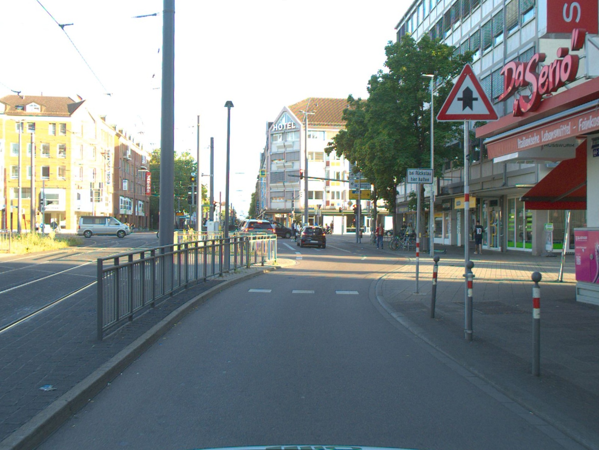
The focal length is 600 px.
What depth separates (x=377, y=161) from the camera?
32243 mm

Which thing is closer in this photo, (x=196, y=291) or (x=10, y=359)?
(x=10, y=359)

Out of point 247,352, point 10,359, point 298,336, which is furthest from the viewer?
point 298,336

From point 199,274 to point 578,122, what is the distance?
8524mm

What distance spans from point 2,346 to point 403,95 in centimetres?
3088

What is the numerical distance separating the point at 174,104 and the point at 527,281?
10514 mm

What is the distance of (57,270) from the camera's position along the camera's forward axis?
18.3 metres

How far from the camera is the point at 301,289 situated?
1446cm

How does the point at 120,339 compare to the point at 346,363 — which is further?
the point at 120,339

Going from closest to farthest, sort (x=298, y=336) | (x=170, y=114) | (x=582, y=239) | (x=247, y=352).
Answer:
(x=247, y=352), (x=298, y=336), (x=582, y=239), (x=170, y=114)

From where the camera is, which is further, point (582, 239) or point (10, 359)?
point (582, 239)

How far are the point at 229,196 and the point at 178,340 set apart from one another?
30.1ft

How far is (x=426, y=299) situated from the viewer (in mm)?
12542

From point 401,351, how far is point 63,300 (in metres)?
6.83

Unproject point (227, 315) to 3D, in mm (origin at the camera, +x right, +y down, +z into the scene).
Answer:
(-1231, 1457, 10225)

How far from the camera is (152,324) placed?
8.44 metres

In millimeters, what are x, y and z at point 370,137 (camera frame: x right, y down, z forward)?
(4492, -5248, 38351)

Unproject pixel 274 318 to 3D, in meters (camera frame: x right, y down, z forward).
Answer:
(-0.41, 1.49, 10.03)

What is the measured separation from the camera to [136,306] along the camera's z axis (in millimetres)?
8760

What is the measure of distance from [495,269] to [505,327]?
13.3m

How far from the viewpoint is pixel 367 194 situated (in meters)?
53.3

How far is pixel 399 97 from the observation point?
116 feet

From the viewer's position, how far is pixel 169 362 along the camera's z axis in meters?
6.83
